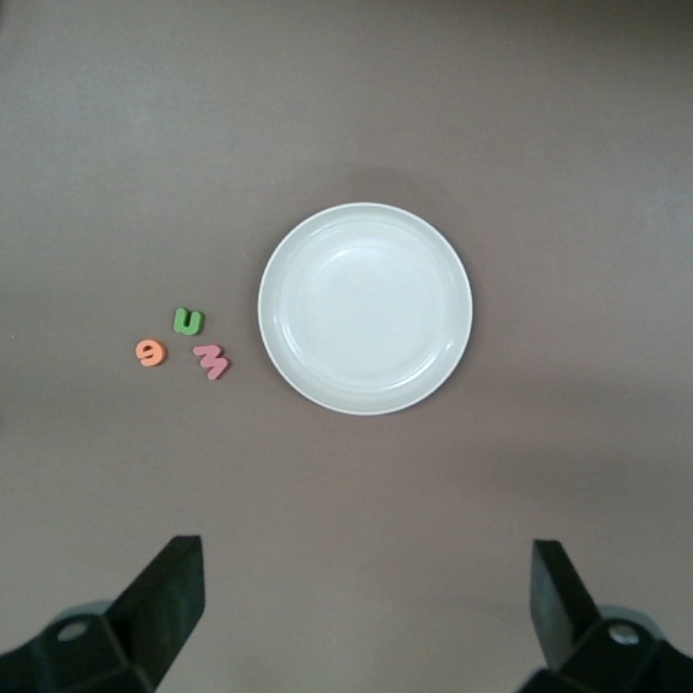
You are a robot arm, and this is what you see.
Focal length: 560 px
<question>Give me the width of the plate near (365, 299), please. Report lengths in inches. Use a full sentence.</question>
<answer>In reality, the plate near (365, 299) is 7.7 inches wide.</answer>
